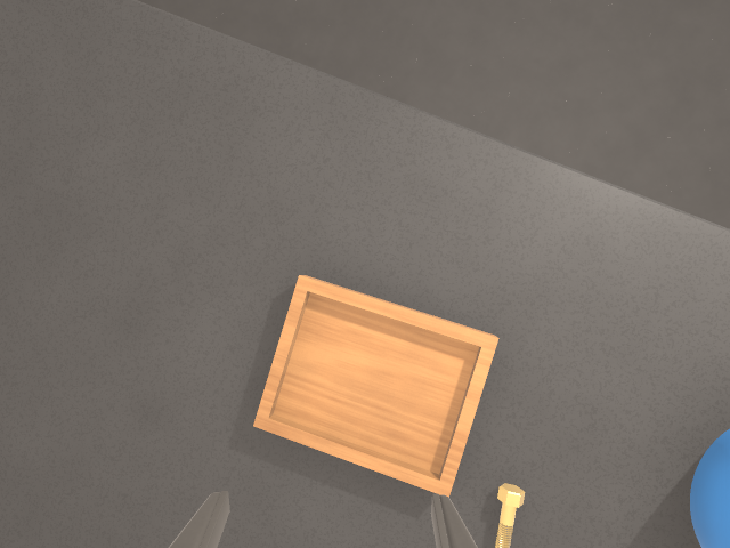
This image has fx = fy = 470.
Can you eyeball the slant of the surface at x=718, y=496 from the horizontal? 83°
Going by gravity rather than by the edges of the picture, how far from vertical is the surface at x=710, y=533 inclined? 8°
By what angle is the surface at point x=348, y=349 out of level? 0°
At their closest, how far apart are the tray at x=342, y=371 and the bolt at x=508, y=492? 0.026 metres
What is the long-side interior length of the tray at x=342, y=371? 0.104 metres
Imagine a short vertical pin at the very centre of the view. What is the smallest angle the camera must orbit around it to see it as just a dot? 8°
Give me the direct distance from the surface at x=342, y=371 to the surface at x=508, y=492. 0.114 metres
